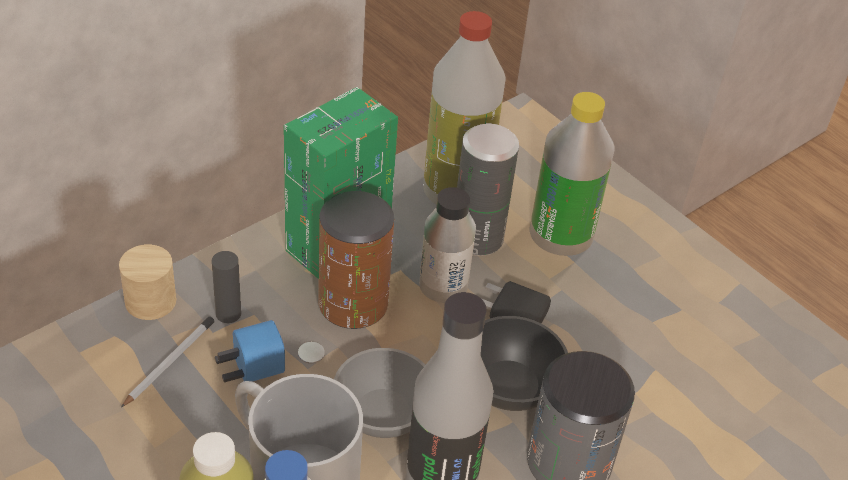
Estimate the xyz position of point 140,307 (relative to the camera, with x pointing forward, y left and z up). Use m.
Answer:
(1.133, 0.260, -0.062)

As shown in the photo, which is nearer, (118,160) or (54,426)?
(54,426)

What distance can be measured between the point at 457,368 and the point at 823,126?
6.853 feet

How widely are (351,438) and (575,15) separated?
66.32 inches

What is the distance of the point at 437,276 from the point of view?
3.809ft

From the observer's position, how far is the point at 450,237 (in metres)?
1.13

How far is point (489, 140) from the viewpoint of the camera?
3.779 ft

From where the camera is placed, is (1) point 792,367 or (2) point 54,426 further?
(1) point 792,367

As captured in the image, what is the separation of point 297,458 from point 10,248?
73.3cm

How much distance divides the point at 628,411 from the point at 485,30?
1.261 ft

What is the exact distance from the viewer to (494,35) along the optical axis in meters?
2.96

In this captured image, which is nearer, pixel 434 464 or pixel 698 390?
pixel 434 464

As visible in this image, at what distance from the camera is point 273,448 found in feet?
3.41

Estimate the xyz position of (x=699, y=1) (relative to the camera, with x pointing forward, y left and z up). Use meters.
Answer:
(2.252, -0.503, 0.435)

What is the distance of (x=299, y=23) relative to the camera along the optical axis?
157.2 centimetres

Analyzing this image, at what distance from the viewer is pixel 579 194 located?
1.18m

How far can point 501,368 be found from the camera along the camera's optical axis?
1128mm
